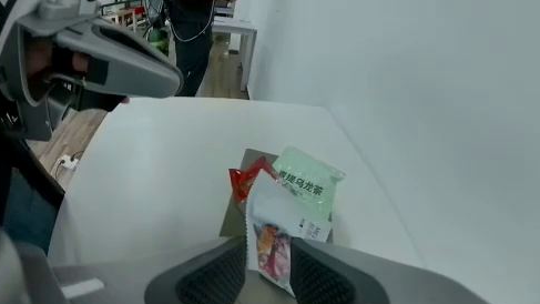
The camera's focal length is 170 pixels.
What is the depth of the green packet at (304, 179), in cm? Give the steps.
Real size ≈ 8.5 cm
Edge pixels: (274, 163), (333, 196)
Size in the image = sqrt((333 - 274)^2 + (196 - 163)^2) = 68 px
Distance = focal length * real size / size in the image = 170 * 8.5 / 68 = 21.2 cm
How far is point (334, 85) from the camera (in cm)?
48.8
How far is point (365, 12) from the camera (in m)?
0.328
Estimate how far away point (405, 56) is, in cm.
25.9
